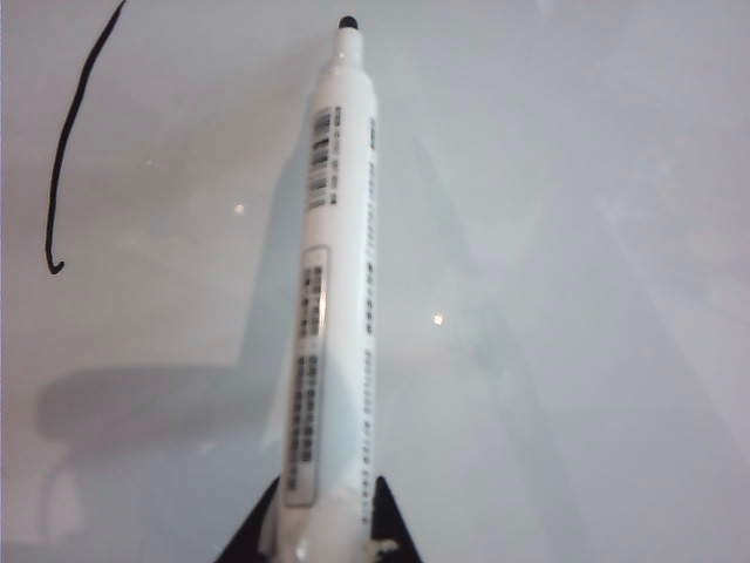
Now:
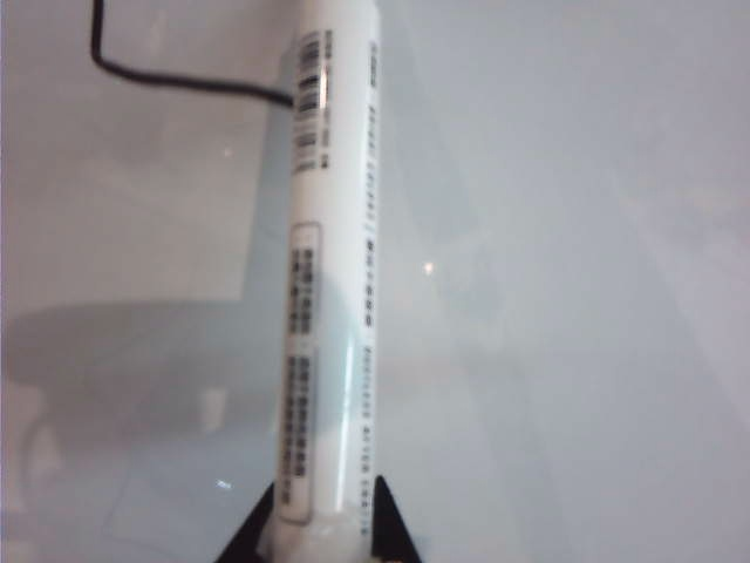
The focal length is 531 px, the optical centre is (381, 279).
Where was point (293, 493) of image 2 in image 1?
moved
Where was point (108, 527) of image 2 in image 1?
out of view
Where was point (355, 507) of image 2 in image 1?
moved
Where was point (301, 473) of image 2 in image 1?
moved
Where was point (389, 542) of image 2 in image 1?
on the gripper
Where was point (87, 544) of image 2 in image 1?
out of view
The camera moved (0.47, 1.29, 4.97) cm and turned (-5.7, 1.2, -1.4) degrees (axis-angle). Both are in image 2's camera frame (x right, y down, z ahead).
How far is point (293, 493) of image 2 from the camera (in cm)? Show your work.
Same point in image 1: it moved, so can't triangulate
Depth by eye ≈ 8.1 cm
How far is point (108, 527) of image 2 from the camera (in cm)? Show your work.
Same point in image 1: out of view, so can't triangulate
Depth by eye ≈ 23.7 cm
